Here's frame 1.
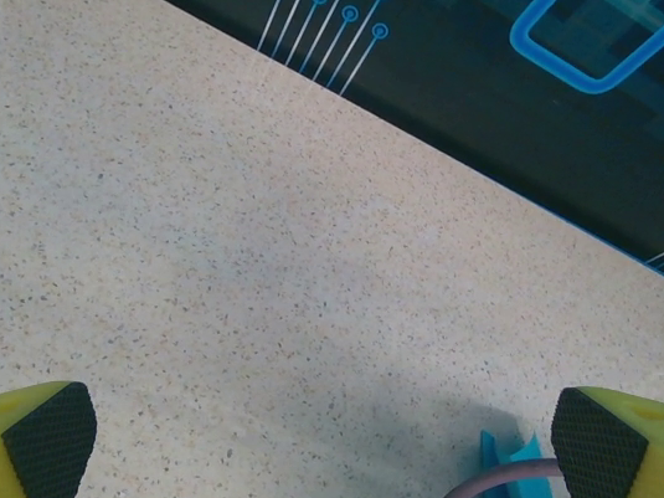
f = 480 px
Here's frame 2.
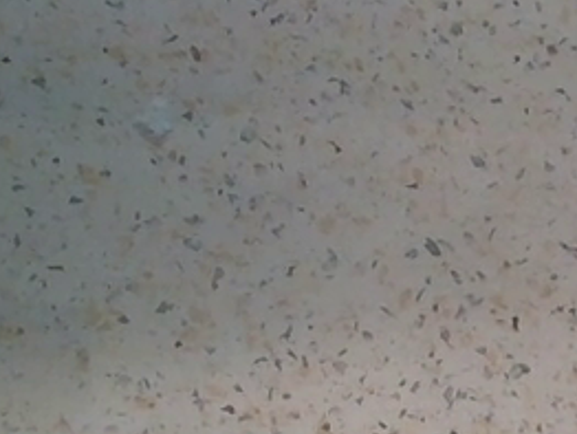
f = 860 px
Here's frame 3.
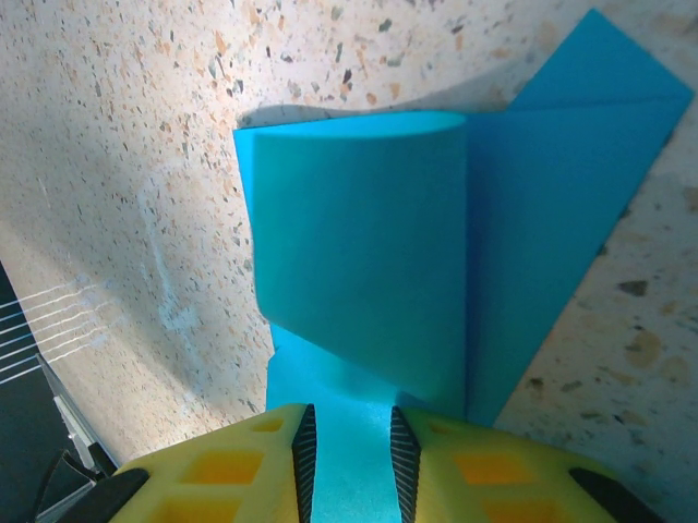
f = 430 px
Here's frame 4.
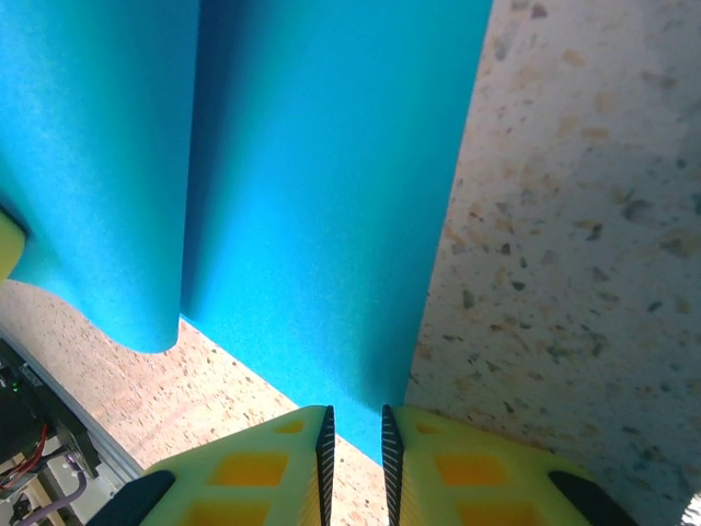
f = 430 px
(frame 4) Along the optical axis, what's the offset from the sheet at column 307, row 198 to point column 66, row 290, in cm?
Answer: Just about 2.8 centimetres.
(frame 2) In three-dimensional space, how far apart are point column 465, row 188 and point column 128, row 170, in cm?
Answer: About 8.4 centimetres.
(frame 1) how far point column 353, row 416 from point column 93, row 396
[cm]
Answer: Around 18.6 centimetres, point to point.
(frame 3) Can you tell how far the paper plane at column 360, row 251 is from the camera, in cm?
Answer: I'd estimate 7.8 centimetres.
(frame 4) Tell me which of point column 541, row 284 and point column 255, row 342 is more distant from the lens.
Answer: Probably point column 255, row 342.
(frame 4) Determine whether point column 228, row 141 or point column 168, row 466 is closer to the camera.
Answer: Point column 168, row 466 is closest.
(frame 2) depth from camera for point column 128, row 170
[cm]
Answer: About 19.3 centimetres from the camera.
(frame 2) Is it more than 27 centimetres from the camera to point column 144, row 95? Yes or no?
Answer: no
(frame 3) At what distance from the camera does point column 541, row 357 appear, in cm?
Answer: That's 6.5 centimetres.
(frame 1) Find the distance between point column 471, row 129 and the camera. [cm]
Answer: Depth: 58.7 centimetres.
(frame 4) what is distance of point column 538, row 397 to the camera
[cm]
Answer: Its depth is about 6.9 centimetres.
